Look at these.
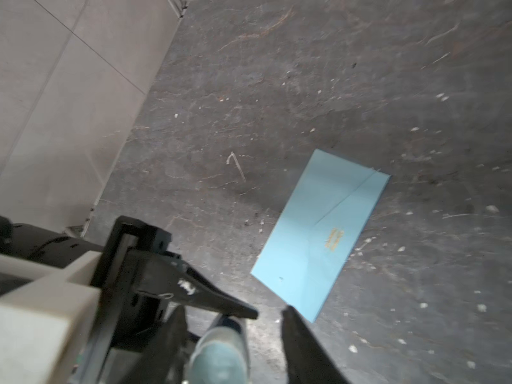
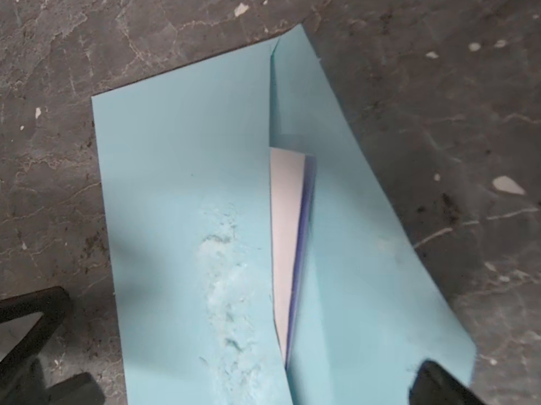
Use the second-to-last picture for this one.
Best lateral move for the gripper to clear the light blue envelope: left.
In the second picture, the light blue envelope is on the left.
